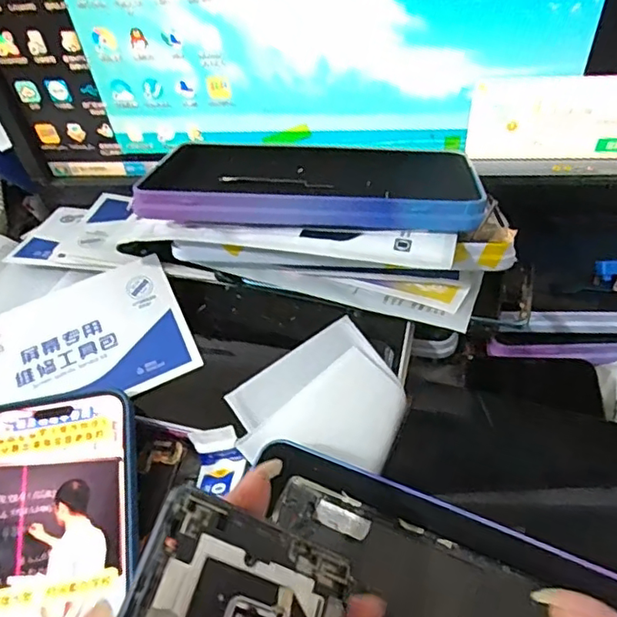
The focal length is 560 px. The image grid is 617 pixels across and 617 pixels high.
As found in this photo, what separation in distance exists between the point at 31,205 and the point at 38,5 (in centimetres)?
16.0

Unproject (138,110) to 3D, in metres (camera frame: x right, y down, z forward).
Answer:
(-0.111, -0.130, 0.370)

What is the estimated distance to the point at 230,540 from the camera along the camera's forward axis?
0.17m

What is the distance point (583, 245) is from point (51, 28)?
0.37 meters

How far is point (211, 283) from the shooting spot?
0.35m

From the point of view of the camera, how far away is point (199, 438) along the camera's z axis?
29.9 centimetres

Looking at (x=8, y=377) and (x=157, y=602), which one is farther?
(x=8, y=377)

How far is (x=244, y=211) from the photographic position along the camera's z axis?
0.990 ft

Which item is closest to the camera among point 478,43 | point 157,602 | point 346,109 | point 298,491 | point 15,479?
point 157,602

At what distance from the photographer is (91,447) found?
28.9 centimetres

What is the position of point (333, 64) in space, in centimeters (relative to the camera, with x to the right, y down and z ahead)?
(1.5, -14.4, 33.3)

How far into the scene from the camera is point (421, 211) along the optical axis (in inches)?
11.24

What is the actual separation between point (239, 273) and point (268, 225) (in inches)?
1.38

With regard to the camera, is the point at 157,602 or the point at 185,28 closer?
the point at 157,602

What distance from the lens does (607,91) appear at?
32.3cm

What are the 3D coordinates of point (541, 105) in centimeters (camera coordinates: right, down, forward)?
(13.9, -12.1, 33.5)

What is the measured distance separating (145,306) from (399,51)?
210mm

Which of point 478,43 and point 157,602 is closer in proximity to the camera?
point 157,602

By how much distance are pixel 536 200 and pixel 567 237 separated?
0.114 feet

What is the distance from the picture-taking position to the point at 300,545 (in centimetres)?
19.0

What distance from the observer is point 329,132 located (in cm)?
36.6

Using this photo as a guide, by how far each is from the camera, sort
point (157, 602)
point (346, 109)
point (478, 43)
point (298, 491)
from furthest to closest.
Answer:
point (346, 109) → point (478, 43) → point (298, 491) → point (157, 602)

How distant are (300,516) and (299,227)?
14.6cm
